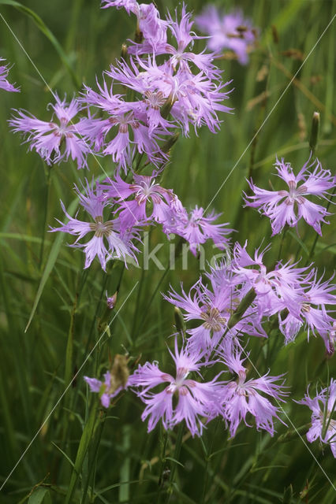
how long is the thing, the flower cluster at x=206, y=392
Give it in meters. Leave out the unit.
0.07
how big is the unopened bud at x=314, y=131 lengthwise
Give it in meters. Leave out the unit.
0.02
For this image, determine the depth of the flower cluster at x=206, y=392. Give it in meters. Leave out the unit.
0.39
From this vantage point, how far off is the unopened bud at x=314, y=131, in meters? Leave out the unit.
0.47
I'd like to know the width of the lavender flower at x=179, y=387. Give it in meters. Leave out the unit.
0.04
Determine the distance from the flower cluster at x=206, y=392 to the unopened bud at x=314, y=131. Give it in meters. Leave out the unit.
0.16
